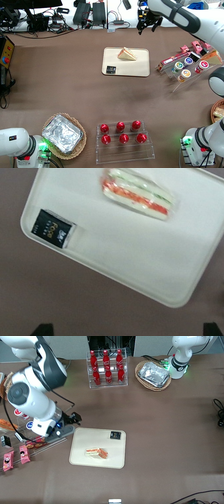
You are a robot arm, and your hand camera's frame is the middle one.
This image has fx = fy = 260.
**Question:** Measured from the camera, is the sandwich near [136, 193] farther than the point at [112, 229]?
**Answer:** no

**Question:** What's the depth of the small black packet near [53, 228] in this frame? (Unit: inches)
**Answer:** approx. 20.4in

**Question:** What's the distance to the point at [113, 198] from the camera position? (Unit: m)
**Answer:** approx. 0.419m

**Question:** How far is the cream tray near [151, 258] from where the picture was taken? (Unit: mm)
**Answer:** approx. 506mm

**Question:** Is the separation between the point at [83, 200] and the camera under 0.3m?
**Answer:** no

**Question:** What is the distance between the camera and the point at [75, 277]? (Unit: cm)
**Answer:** approx. 55.7cm

